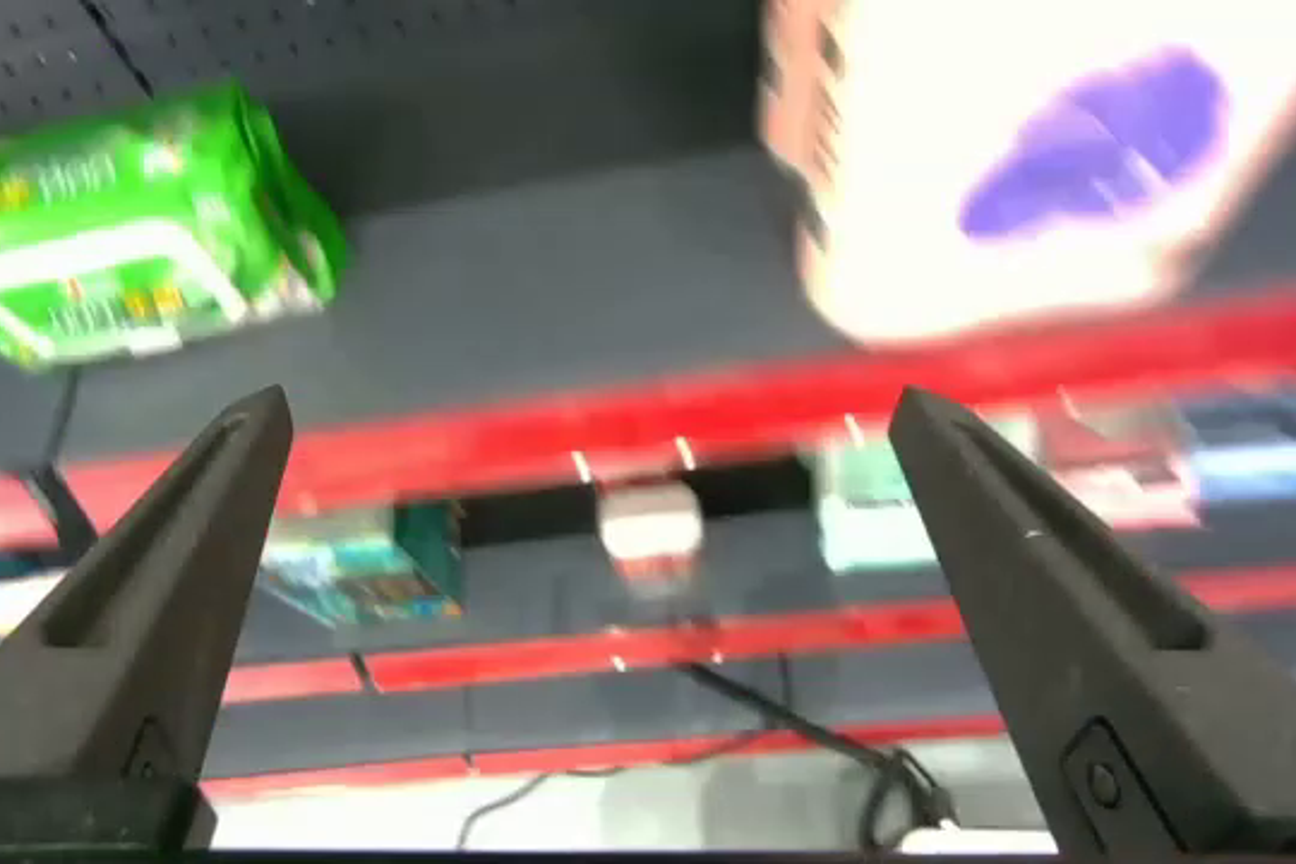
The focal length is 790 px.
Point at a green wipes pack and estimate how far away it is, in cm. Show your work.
Pixel: (114, 236)
Edge pixels: (64, 123), (115, 352)
Size in pixels = sqrt((115 - 64)^2 + (352 - 123)^2) = 235 px
Real size ≈ 11.2 cm
Depth = focal length * real size / size in pixels = 790 * 11.2 / 235 = 37.7 cm
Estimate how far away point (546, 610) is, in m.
0.719
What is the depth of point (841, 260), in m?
0.310
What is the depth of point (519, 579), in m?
0.738
